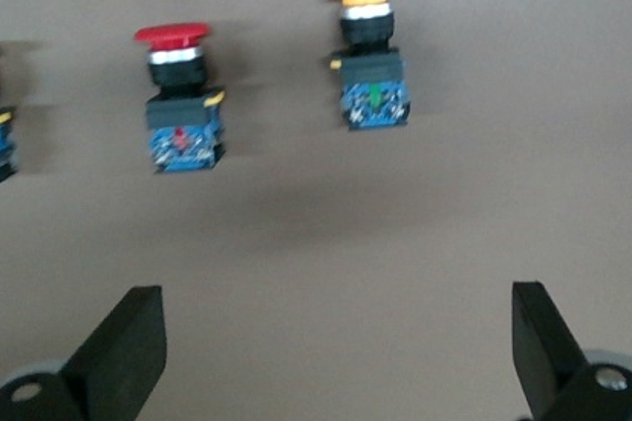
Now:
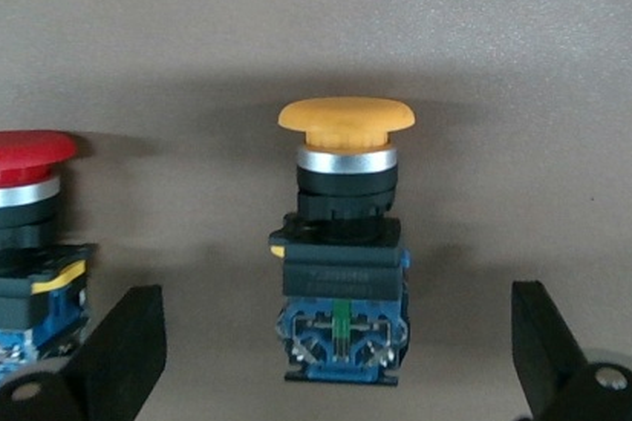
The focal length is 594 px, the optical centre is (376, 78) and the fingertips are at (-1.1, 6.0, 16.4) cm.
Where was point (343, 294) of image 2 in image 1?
[374, 81]
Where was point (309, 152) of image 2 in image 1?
[346, 9]
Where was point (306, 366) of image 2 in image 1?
[359, 122]
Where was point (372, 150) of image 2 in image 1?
[380, 3]
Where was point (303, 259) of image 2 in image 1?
[351, 65]
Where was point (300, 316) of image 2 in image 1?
[352, 96]
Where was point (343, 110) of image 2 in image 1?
out of view
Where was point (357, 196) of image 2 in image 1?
[375, 29]
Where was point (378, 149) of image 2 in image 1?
[384, 2]
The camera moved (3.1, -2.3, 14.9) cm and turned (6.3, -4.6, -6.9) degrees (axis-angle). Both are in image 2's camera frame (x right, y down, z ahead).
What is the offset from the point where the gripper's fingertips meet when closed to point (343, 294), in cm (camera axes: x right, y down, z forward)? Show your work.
In image 1: (374, 81)
Lens distortion: small
Without the rotation = (374, 81) rotated by (-6.3, 4.6, 6.9) degrees = (418, 149)
Shift in y = 149 − 294 = -145 px
Pixels from centre = 149 − 78 = 71 px
Depth = (focal length × move down − pixels from centre × move ahead) / shift = (594 × (-2.3) − 71 × 14.9) / (-145) = (-1366.2 − 1057.9) / (-145) = -2424.1 / (-145) = 16.7 cm
Right of the camera = (x − centre x) × depth / focal length = (343 − 376) × 16.7 / 594 = -0.9 cm
Down from the camera = (y − centre y) × depth / focal length = (294 − 78) × 16.7 / 594 = 6.1 cm
From the fingertips = (right, down, depth) − fingertips = (-0.9, 6.1, 16.7) − (-1.1, 6.0, 16.4) = (0.2, 0.1, 0.3) cm
Between the fingers? yes
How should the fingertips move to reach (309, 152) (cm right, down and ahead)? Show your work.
In image 1: (346, 9)
Lens distortion: small
Without the rotation = (346, 9) rotated by (-6.3, 4.6, 6.9) degrees = (398, 74)
Shift in x = 398 − 309 = 89 px
Pixels from centre = 398 − 376 = 22 px
Depth = (focal length × move right − pixels from centre × move ahead) / shift = (594 × 3.1 − 22 × 14.9) / 89 = (1841.4 − 327.8) / 89 = 1513.6 / 89 = 17.0 cm
Right of the camera = (x − centre x) × depth / focal length = (309 − 376) × 17.0 / 594 = -1.9 cm
Down from the camera = (y − centre y) × depth / focal length = (152 − 78) × 17.0 / 594 = 2.1 cm
From the fingertips = (right, down, depth) − fingertips = (-1.9, 2.1, 17.0) − (-1.1, 6.0, 16.4) = (-0.8, -3.9, 0.6) cm
Between the fingers? no
